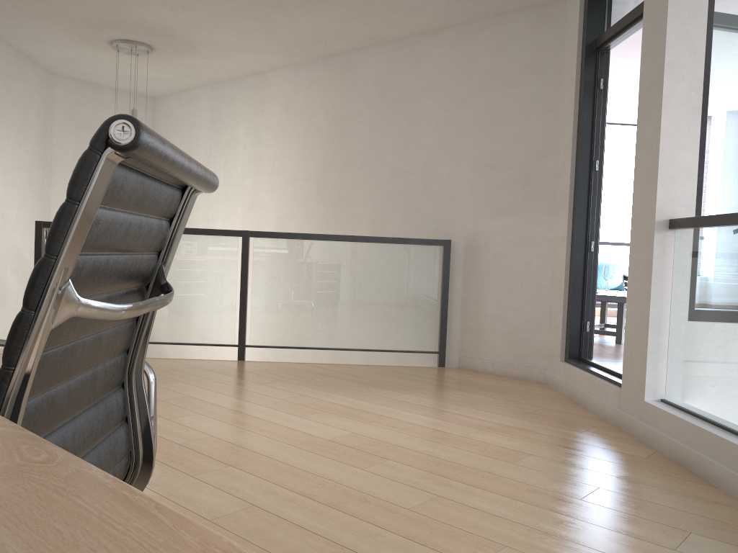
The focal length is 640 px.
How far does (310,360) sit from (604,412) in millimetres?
3195

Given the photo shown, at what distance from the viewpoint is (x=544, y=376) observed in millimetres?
4541

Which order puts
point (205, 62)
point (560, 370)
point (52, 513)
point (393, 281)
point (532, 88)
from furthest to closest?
point (205, 62), point (393, 281), point (532, 88), point (560, 370), point (52, 513)

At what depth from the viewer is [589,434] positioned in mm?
3233

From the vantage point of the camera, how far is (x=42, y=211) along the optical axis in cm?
696

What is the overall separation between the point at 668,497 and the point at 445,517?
35.7 inches

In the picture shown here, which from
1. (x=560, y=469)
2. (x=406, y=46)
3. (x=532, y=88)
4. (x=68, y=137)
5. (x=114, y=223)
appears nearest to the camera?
(x=114, y=223)

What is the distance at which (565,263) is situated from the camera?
14.0 ft

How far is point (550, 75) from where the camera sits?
14.9 feet

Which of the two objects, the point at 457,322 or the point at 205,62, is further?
the point at 205,62

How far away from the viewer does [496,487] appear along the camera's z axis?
7.97 feet

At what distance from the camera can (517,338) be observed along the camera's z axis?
15.4 ft

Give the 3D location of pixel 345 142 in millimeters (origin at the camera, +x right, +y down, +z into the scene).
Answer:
(-214, -1230, 5848)

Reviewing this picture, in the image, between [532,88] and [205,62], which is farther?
[205,62]

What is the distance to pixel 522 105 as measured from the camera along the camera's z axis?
4.68 metres

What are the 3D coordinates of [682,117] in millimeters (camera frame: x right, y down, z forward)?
(1525, -777, 3112)

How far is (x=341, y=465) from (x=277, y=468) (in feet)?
0.85

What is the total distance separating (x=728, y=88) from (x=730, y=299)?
1284 mm

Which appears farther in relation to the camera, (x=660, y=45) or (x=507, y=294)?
(x=507, y=294)

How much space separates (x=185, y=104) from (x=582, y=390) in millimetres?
5747

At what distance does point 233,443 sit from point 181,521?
2684 millimetres

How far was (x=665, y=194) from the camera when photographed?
123 inches

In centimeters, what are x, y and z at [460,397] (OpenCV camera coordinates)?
(57, 75, 395)
